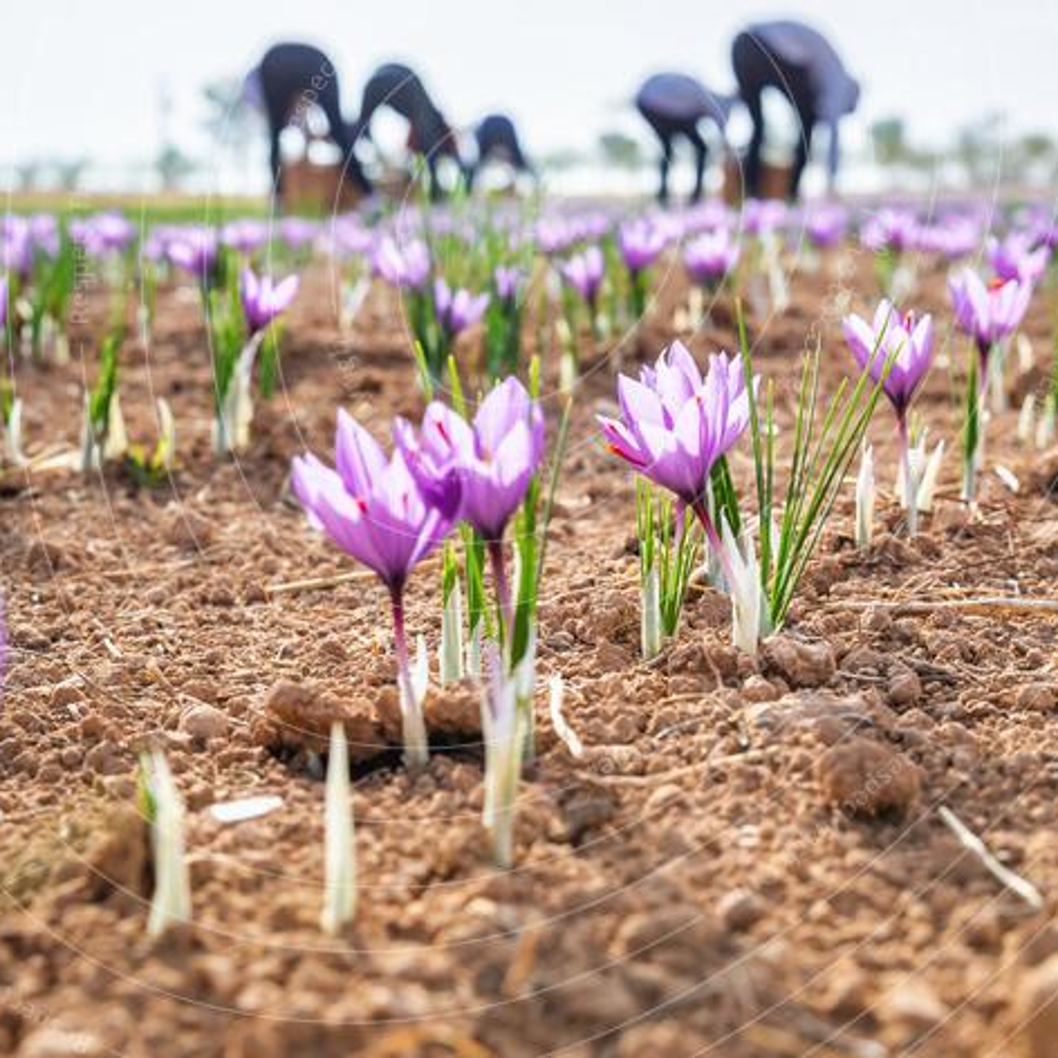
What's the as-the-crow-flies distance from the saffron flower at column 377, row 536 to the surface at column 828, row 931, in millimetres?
Looks like 192 millimetres.
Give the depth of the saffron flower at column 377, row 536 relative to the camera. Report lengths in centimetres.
Close to 73.4 centimetres.
